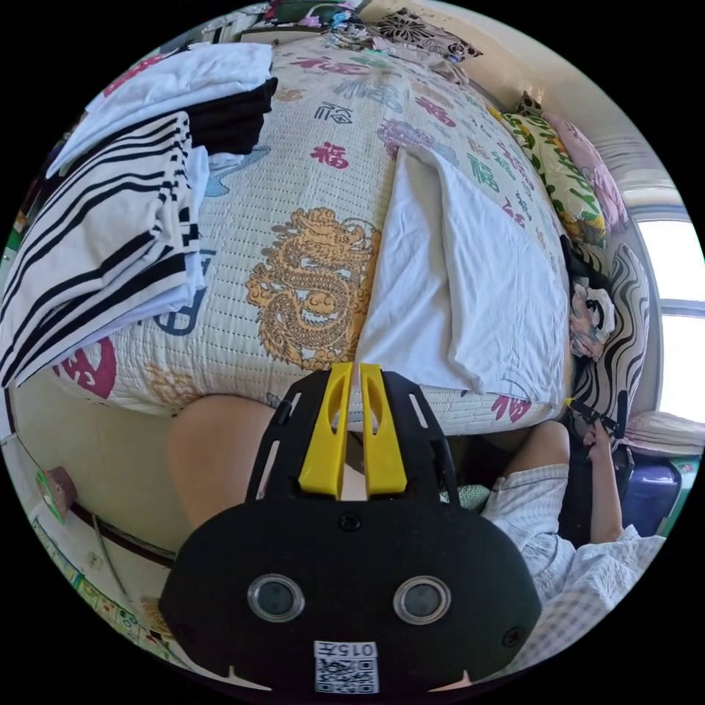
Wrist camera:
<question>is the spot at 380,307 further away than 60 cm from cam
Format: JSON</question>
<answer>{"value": false}</answer>
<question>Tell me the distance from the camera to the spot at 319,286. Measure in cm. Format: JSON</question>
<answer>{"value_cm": 21.5}</answer>
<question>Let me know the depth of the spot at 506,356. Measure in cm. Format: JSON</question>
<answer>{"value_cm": 34.5}</answer>
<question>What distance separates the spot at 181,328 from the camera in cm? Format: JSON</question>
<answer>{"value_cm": 16.0}</answer>
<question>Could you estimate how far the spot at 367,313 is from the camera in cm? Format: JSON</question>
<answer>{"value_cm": 23.7}</answer>
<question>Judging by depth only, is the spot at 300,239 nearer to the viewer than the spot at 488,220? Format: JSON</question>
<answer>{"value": true}</answer>
